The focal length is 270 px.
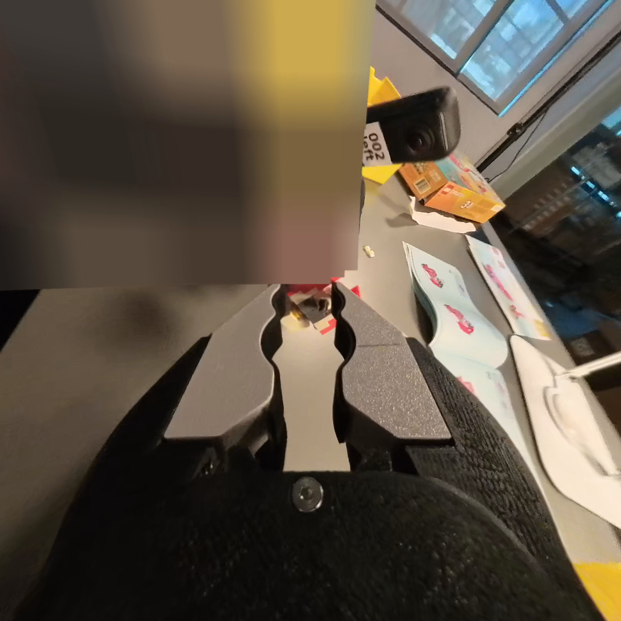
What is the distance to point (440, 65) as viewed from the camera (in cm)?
246.1

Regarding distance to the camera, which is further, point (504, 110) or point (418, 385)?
point (504, 110)

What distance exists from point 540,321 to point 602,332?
2.698m

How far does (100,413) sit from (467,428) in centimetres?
18.2

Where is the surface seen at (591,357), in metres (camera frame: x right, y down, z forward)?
(2.409, 0.408, 2.312)

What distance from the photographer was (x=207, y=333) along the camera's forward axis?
20.5cm

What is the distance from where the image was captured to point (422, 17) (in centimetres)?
224.3

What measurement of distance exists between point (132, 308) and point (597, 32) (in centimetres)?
417.1

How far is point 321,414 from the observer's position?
0.704 ft

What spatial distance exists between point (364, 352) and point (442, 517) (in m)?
0.047

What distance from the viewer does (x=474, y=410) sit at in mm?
70

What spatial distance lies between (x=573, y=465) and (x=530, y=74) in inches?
151.37

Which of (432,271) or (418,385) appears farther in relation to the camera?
(432,271)

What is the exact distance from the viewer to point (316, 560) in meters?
0.043

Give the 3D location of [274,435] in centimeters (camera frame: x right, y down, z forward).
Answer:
(-2.5, 8.8, 18.9)

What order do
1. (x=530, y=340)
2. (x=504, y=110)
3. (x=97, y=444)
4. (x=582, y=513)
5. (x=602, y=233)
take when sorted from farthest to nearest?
(x=602, y=233)
(x=504, y=110)
(x=530, y=340)
(x=582, y=513)
(x=97, y=444)

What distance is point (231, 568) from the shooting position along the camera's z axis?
42mm

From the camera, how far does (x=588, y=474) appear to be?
0.339m

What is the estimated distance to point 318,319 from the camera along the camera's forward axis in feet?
0.484

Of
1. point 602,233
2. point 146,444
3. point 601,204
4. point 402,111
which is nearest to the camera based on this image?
point 146,444

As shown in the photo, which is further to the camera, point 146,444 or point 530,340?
point 530,340

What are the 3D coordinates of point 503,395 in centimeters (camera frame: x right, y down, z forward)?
(24.4, 10.8, 34.2)

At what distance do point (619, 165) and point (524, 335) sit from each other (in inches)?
150.50
